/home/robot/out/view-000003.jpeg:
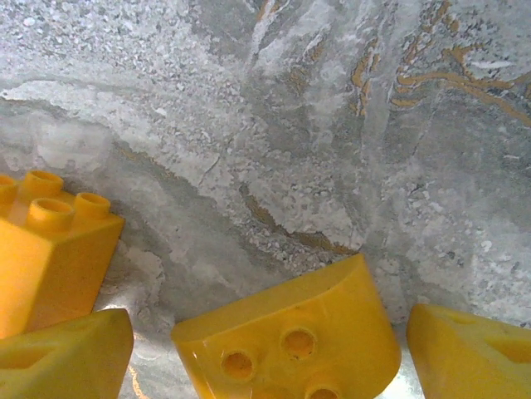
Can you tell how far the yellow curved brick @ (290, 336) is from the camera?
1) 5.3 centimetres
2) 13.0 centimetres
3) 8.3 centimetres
3) 8.3 centimetres
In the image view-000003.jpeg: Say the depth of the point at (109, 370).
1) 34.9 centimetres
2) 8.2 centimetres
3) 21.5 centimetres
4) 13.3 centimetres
2) 8.2 centimetres
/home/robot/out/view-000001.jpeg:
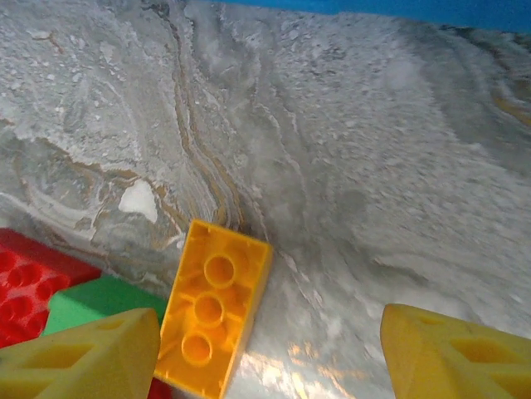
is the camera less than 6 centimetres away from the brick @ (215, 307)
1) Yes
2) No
2) No
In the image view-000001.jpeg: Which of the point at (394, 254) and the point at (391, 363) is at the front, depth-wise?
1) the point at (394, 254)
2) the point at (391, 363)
2) the point at (391, 363)
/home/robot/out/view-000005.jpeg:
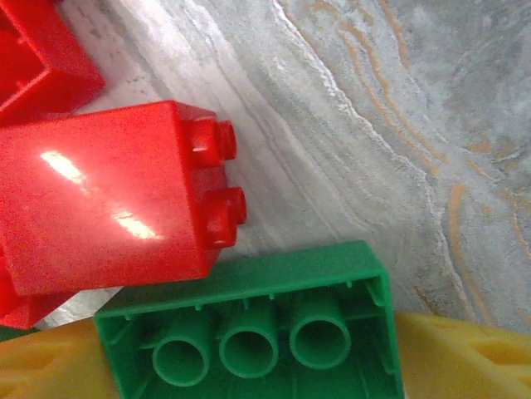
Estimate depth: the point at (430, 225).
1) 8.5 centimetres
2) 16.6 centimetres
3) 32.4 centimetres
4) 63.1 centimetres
1) 8.5 centimetres
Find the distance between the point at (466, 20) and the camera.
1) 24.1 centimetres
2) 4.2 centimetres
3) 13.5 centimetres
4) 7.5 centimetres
4) 7.5 centimetres
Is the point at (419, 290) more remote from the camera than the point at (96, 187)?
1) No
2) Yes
2) Yes
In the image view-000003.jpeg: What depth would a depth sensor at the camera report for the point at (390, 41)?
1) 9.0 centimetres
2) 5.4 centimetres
1) 9.0 centimetres
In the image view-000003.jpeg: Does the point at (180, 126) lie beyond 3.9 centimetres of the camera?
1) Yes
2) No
1) Yes
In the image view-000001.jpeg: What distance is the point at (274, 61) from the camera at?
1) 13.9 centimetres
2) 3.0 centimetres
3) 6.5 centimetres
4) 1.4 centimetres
1) 13.9 centimetres
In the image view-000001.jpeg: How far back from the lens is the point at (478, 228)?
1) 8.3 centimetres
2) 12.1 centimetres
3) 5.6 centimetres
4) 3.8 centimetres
2) 12.1 centimetres
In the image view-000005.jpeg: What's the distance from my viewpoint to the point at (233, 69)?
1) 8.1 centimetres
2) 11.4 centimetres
1) 8.1 centimetres
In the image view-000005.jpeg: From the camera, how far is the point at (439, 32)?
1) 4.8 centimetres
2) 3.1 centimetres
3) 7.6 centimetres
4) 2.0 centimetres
3) 7.6 centimetres
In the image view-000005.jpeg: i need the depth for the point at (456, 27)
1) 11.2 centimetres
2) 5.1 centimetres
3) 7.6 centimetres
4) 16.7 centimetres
3) 7.6 centimetres
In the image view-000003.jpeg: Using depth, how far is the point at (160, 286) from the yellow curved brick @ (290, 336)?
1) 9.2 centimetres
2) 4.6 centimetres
2) 4.6 centimetres
